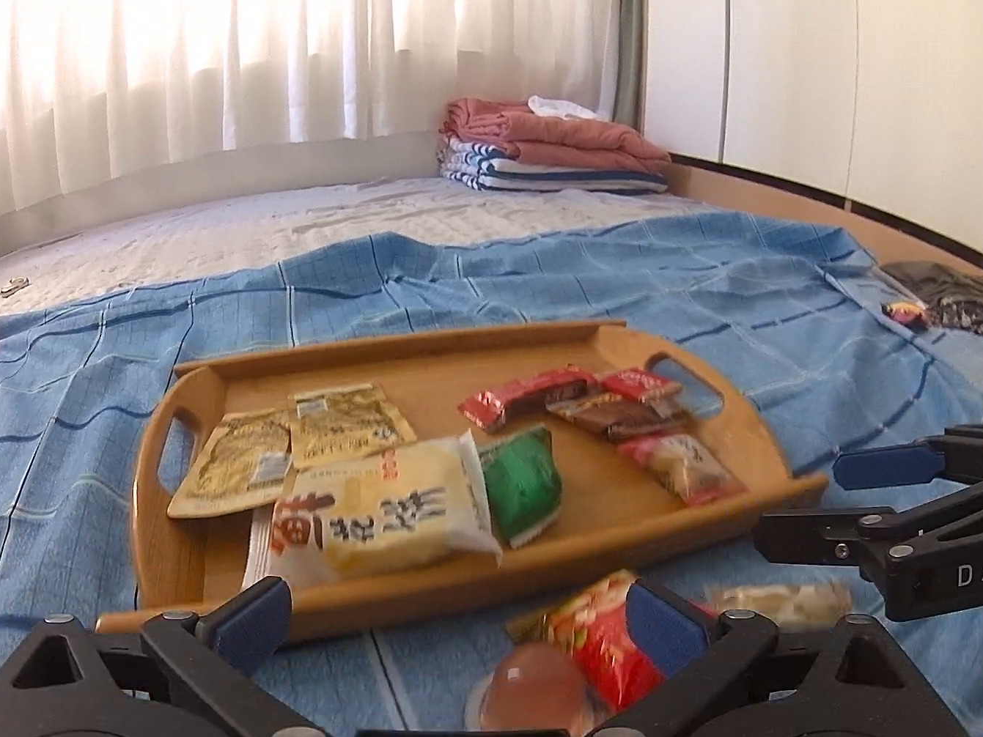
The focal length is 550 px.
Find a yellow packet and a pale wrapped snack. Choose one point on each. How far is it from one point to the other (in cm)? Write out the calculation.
Yellow packet: pixel (385, 516), depth ≈ 22.5 cm
Pale wrapped snack: pixel (781, 604), depth ≈ 20.8 cm
Difference in the image plane ≈ 17.9 cm
Depth difference = 22.5 − 20.8 = 1.7 cm
Straight-line distance = √(difference in the image plane² + depth difference²) = √(17.9² + 1.7²) = 18.0 cm
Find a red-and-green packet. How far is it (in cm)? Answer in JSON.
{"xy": [605, 641], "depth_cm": 17.1}
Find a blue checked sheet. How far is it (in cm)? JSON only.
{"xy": [63, 458], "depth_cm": 30.0}
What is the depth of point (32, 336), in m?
0.464
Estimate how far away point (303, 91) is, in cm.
121.6
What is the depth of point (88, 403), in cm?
36.0
